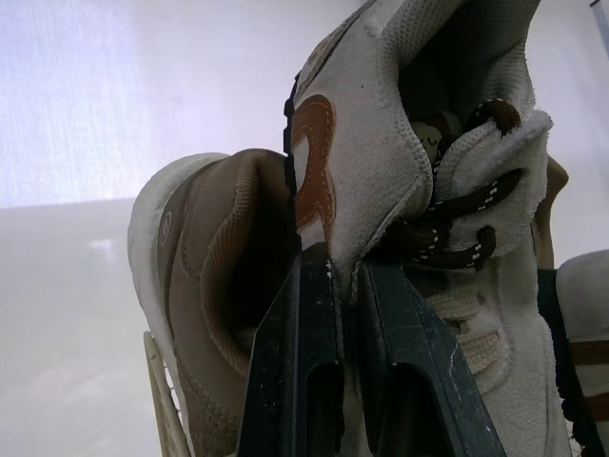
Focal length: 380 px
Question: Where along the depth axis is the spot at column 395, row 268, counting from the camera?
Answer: About 7.8 cm

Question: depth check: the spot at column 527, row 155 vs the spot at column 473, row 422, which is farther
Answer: The spot at column 527, row 155

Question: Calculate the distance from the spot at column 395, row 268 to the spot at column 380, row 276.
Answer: About 0.5 cm

